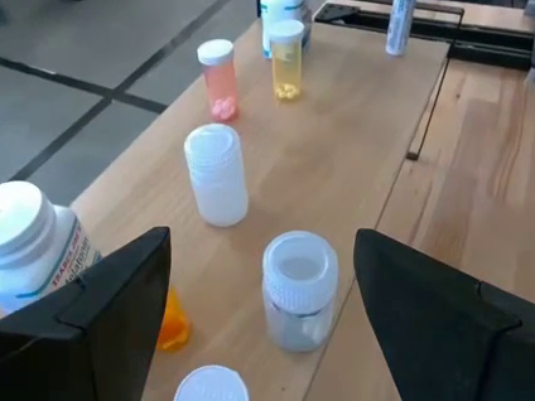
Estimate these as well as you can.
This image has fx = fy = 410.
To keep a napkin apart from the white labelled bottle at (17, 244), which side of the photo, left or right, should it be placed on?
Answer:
Right.
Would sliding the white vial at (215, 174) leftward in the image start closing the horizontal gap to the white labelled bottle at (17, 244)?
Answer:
Yes.
